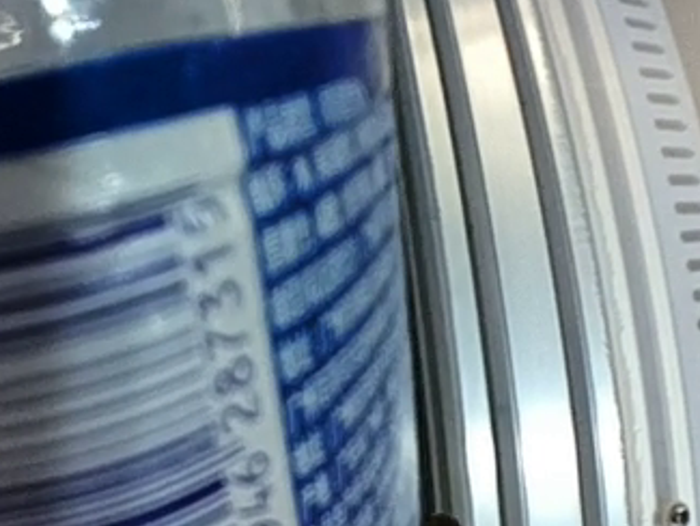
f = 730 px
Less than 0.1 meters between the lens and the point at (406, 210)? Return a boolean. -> False
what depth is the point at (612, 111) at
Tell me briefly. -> The distance between the lens and the point at (612, 111) is 0.254 meters.
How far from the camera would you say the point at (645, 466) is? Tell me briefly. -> The depth of the point at (645, 466) is 0.224 meters.
